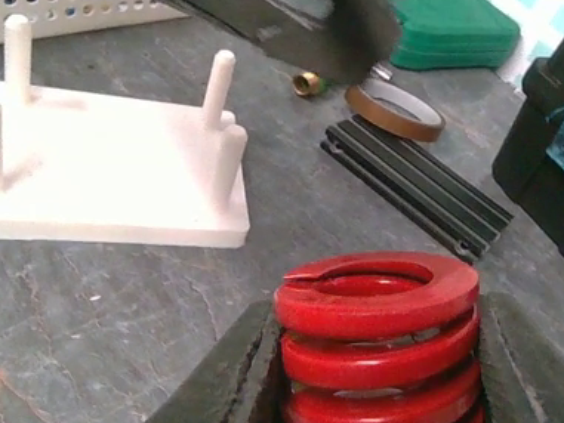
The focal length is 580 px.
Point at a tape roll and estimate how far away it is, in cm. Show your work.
Pixel: (369, 102)
Opposite edges: (350, 88), (440, 133)
Size in pixels = √((440 − 350)² + (133 − 88)²) = 101 px
Physical size ≈ 8.5 cm
Distance = focal length × physical size / size in pixels = 580 × 8.5 / 101 = 48.8 cm
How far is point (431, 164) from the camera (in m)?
0.465
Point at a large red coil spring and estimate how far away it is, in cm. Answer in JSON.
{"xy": [382, 405], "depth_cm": 7.2}
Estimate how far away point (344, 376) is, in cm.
7.1
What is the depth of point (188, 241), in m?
0.339
